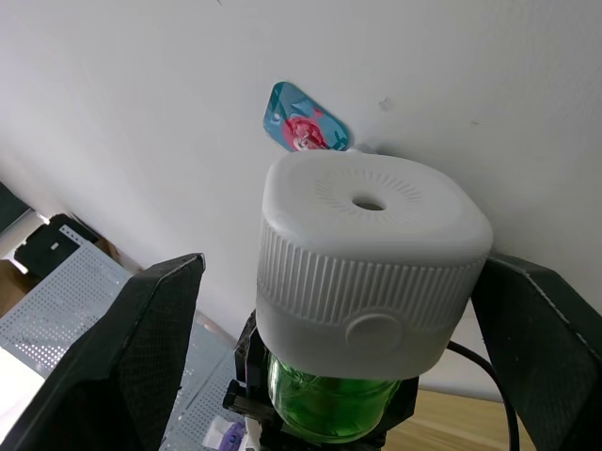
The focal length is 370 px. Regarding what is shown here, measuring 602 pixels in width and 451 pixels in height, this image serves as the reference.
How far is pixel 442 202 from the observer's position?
8.9 centimetres

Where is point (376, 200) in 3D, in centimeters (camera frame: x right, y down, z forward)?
(1.8, -0.5, 8.9)

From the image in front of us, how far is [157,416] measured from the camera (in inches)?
2.79

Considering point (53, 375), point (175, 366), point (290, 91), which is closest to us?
point (53, 375)

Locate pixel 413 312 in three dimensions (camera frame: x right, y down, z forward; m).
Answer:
(0.024, 0.019, 0.077)

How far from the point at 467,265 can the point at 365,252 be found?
0.02 metres

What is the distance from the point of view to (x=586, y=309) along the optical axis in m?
0.07

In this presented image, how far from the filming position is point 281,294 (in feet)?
0.26

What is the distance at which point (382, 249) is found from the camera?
0.230 ft

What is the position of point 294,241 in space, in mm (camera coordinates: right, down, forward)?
(-1, 4, 71)

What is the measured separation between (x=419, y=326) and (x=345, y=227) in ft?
0.10

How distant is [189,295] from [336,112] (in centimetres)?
22.0

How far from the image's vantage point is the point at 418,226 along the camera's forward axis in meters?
0.08

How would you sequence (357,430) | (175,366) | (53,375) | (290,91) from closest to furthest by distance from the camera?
(53,375)
(175,366)
(357,430)
(290,91)

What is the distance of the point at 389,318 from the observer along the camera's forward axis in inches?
3.00

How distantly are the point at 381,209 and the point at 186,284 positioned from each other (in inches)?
1.99

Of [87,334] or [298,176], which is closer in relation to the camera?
[87,334]

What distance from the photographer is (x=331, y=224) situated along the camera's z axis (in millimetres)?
73

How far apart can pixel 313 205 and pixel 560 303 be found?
0.165ft

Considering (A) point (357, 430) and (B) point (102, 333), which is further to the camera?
(A) point (357, 430)

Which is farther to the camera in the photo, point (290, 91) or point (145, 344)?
point (290, 91)

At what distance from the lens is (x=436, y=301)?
7.7cm
